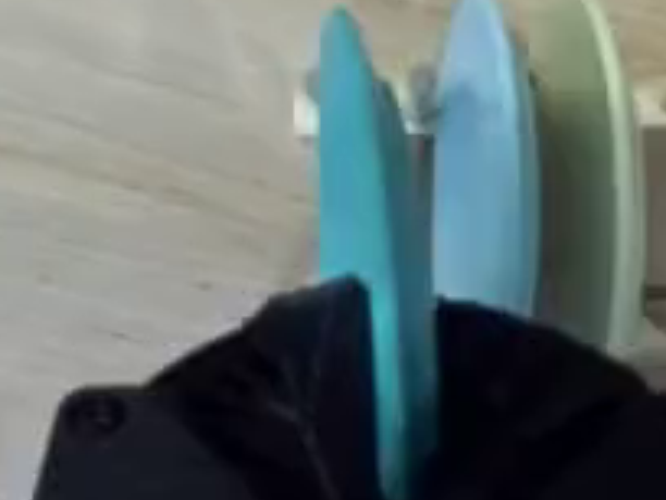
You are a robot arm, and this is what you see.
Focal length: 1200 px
The spot at (148, 184) lies at roughly 380 millimeters from the camera.
The spot at (530, 24) is at a depth of 372 millimeters.
From the lens, the spot at (40, 63) is about 386 millimeters away.
From the spot at (40, 63) to the spot at (530, 24) it is 156 millimeters.
The spot at (168, 217) lies at roughly 379 millimeters from the camera.
